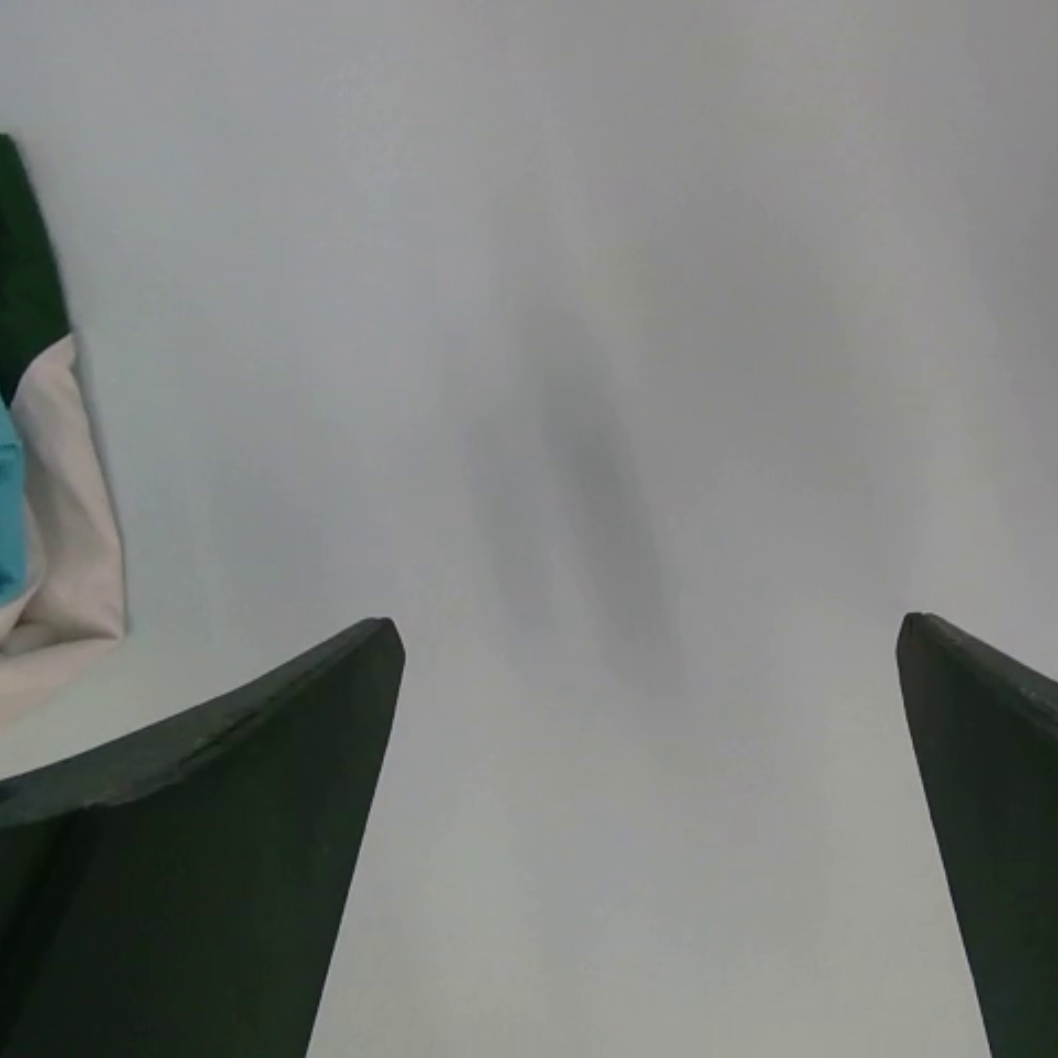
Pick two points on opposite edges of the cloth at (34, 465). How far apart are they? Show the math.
Real size ≈ 20.5 cm
Edge pixels: (34, 195), (34, 706)
Apparent size = 706 - 195 = 511 px
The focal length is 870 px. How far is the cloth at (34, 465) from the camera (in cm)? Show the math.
Distance = focal length · real size / apparent size = 870 · 20.5 / 511 = 34.9 cm
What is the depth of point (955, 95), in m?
0.292
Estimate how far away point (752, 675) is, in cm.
30.8
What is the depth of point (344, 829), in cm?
12.4
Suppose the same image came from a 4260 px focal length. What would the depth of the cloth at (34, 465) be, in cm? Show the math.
Distance = focal length · real size / apparent size = 4260 · 20.5 / 511 = 170.9 cm
